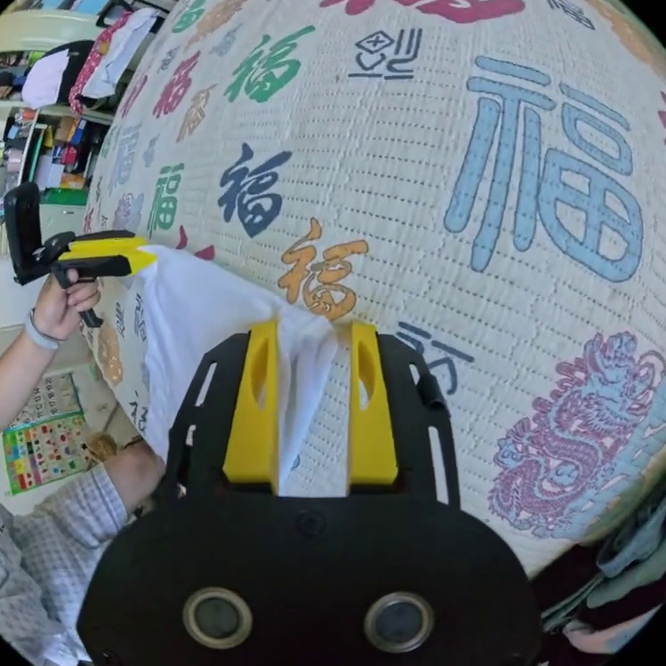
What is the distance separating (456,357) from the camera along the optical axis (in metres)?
0.13

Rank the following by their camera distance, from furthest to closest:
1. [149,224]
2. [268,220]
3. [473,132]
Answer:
[149,224]
[268,220]
[473,132]

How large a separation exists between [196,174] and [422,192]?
22.0 cm

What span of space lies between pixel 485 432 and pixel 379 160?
17.6 cm

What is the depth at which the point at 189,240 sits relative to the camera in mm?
216

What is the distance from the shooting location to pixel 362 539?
0.04 m

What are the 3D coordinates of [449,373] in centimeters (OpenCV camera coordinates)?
(6.7, 2.3, 13.4)

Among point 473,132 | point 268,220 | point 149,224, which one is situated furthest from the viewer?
point 149,224

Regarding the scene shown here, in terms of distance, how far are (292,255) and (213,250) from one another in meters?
0.09

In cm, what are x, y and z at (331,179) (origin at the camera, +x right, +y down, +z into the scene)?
(0.0, -10.0, 14.5)

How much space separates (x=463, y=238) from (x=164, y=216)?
1.003ft

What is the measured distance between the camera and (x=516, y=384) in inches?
4.65

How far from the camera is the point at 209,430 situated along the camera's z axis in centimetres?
6.7

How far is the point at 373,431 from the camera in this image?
0.234ft

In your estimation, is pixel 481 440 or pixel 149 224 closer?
pixel 481 440

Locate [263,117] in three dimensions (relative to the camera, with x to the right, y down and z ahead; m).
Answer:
(-0.055, -0.181, 0.158)

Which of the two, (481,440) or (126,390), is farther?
(126,390)

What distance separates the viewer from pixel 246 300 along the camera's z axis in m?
0.18

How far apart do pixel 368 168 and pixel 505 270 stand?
0.10 m

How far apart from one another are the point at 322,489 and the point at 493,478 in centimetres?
13.5

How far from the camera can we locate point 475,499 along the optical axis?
134mm

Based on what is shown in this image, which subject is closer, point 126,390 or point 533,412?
point 533,412

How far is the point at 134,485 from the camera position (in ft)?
1.29
